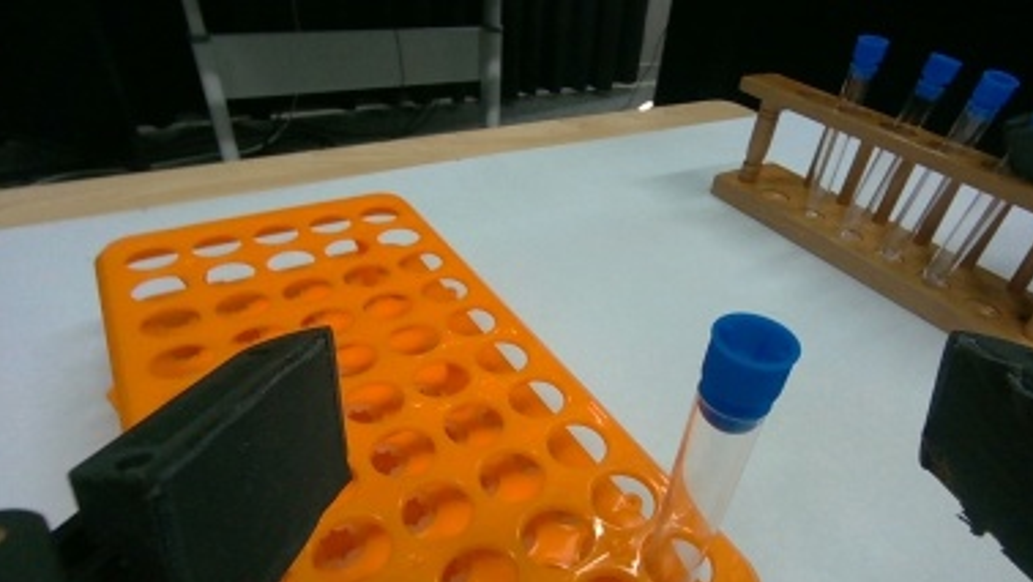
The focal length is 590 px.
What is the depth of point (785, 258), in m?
0.382
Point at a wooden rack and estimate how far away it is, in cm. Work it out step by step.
Position in the image: (985, 304)
Opposite edges: (897, 302), (955, 149)
Size in pixels = √((955 − 897)² + (302 − 149)²) = 164 px
Real size ≈ 8.9 cm
Distance = focal length × real size / size in pixels = 590 × 8.9 / 164 = 32.0 cm
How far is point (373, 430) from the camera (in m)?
0.172
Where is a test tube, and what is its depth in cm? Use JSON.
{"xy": [755, 348], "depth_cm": 11.3}
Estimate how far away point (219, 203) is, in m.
0.354
